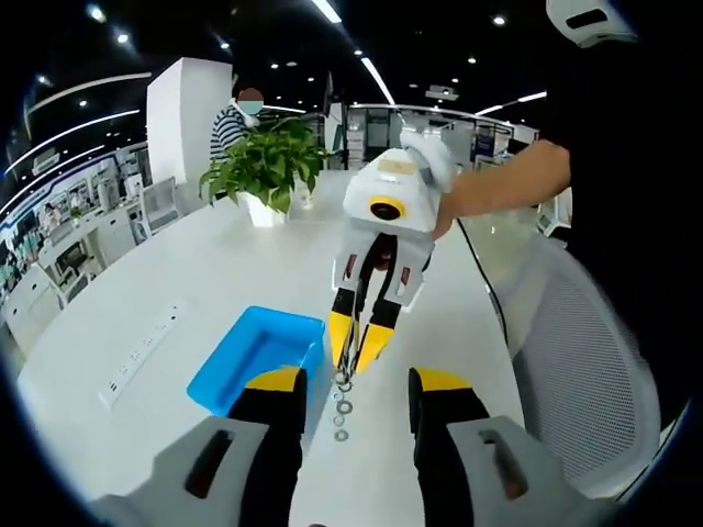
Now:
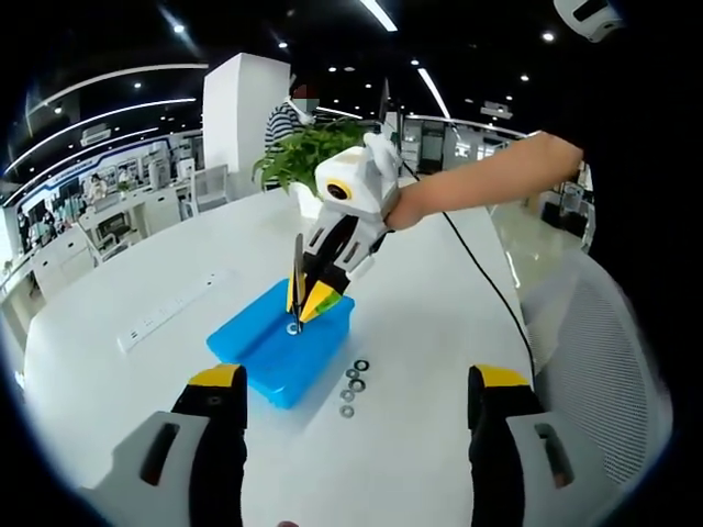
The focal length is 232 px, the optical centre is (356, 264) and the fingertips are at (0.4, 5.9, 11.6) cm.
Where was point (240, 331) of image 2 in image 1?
[216, 372]
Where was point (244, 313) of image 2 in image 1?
[218, 351]
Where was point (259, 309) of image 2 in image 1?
[230, 345]
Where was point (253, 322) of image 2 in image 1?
[226, 360]
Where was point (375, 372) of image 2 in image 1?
[360, 392]
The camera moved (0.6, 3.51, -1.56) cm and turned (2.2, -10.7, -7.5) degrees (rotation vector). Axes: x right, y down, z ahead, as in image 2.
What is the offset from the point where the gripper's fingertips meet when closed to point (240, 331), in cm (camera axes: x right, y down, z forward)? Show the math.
Match in image 1: (216, 372)
Lens distortion: too large to triangulate
Depth ≈ 26.7 cm
Right of the camera ≈ -15.1 cm
Down from the camera ≈ 8.7 cm
From the fingertips = (right, down, depth) − fingertips = (-15.1, 8.7, 26.7) − (0.4, 5.9, 11.6) = (-15.5, 2.8, 15.1) cm
Between the fingers? no
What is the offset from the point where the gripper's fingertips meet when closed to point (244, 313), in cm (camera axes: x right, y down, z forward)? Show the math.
Match in image 1: (218, 351)
Lens distortion: too large to triangulate
Depth ≈ 27.3 cm
Right of the camera ≈ -14.6 cm
Down from the camera ≈ 6.4 cm
From the fingertips = (right, down, depth) − fingertips = (-14.6, 6.4, 27.3) − (0.4, 5.9, 11.6) = (-15.0, 0.5, 15.7) cm
Between the fingers? no
